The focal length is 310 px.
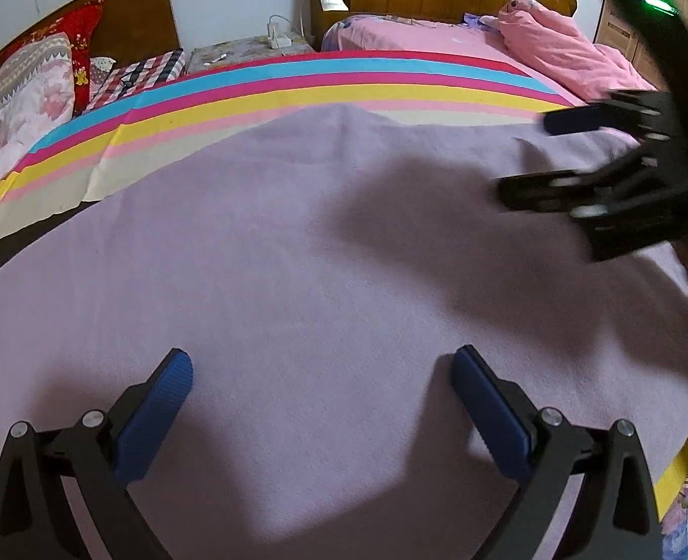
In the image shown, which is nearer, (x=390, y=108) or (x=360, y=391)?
(x=360, y=391)

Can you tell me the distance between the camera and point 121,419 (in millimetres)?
62

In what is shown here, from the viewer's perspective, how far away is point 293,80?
11.24 inches

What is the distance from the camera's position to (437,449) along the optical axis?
0.102 m

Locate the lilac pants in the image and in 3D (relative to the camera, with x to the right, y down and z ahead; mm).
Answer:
(272, 256), at (-33, -11, 145)

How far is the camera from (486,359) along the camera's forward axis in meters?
0.121

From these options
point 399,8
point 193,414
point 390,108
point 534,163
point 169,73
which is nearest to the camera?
point 193,414

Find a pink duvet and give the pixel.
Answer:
(562, 48)

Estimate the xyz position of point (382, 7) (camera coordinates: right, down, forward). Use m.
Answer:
(0.194, -1.180, 0.981)

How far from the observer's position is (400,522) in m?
0.086

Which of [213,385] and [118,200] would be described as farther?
[118,200]

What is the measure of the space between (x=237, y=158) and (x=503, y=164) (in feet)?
0.603

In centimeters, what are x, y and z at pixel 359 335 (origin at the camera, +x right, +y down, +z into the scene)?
(0.6, 2.2, 12.7)

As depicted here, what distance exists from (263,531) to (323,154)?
199 millimetres

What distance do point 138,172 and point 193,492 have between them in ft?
0.717

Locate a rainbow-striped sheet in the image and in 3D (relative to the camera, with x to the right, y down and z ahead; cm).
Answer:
[272,83], at (-7.3, -20.8, 28.1)

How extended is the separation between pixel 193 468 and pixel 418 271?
128mm

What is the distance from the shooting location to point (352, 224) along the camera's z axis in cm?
15.8

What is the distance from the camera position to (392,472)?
0.098m

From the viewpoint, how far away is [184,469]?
0.300 feet
